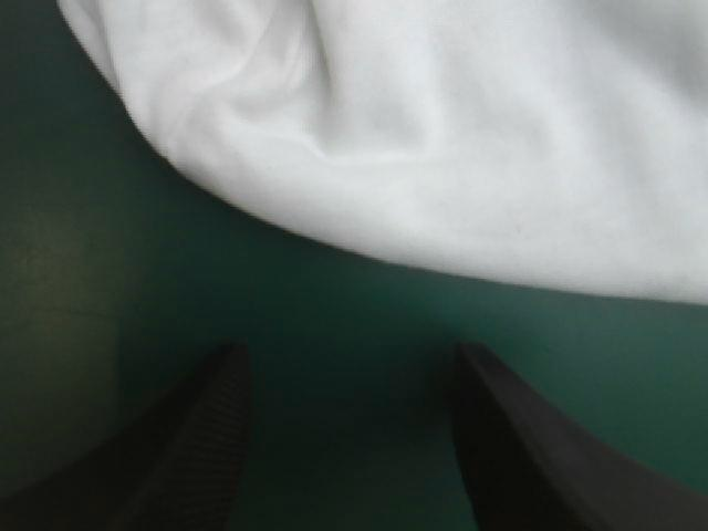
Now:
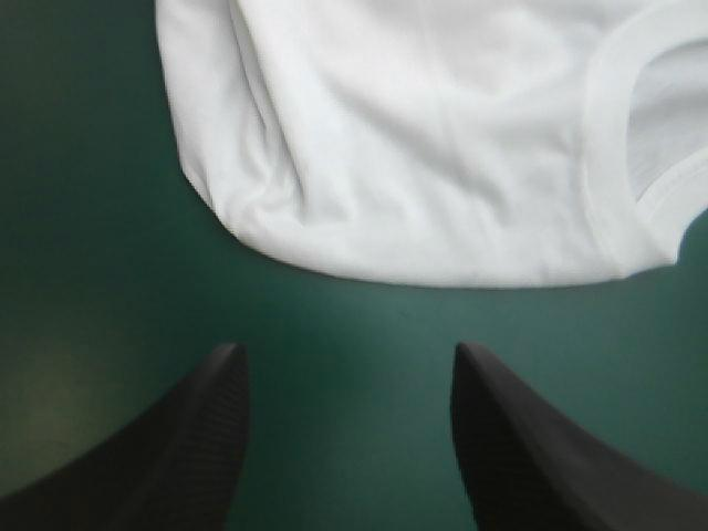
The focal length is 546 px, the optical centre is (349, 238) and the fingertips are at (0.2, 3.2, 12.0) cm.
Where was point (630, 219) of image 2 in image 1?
out of view
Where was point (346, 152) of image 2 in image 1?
out of view
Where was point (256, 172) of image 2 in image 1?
[229, 24]
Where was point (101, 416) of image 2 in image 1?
out of view
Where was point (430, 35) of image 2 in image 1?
out of view
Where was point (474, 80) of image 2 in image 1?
out of view
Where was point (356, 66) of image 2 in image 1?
out of view
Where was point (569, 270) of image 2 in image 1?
out of view
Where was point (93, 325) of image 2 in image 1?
out of view
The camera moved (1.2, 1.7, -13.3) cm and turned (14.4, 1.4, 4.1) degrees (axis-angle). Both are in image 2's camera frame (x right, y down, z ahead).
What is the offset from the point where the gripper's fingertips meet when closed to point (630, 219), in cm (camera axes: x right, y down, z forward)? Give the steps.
Same point in image 1: out of view, so can't triangulate
Estimated depth ≈ 25.6 cm
Right of the camera ≈ 13.0 cm
Down from the camera ≈ -0.9 cm
Offset = (right, down, depth) - fingertips = (13.0, -0.9, 25.6) - (0.2, 3.2, 12.0) = (12.8, -4.1, 13.6) cm
Would the fingertips close on that exact spot? no
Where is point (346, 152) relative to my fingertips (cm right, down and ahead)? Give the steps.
Same point in image 1: out of view, so can't triangulate
Estimated depth ≈ 24.8 cm
Right of the camera = (x - centre x) · depth / focal length = (346 - 349) · 24.8 / 546 = -0.1 cm
Down from the camera = (y - centre y) · depth / focal length = (152 - 238) · 24.8 / 546 = -3.9 cm
Offset = (right, down, depth) - fingertips = (-0.1, -3.9, 24.8) - (0.2, 3.2, 12.0) = (-0.3, -7.1, 12.8) cm
Would the fingertips close on that exact spot? no
